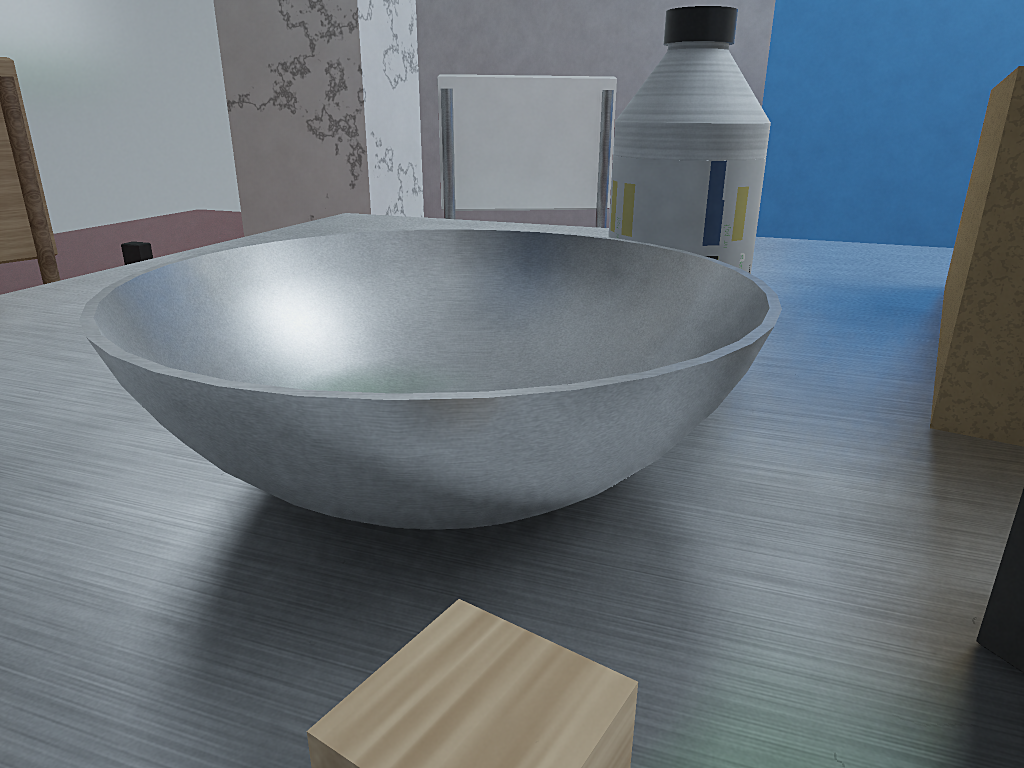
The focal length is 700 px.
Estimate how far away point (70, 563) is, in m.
0.175
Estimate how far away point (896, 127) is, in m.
1.729
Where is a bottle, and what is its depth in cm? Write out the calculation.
Pixel: (692, 146)
Endpoints: (615, 123), (767, 143)
Apparent size = sqrt((767 - 615)**2 + (143 - 123)**2) = 153 px
True size ~ 6.6 cm
Distance from the camera = focal length * true size / apparent size = 700 * 6.6 / 153 = 30.2 cm
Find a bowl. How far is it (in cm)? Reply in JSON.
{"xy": [433, 343], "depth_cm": 28.7}
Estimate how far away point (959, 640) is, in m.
0.152
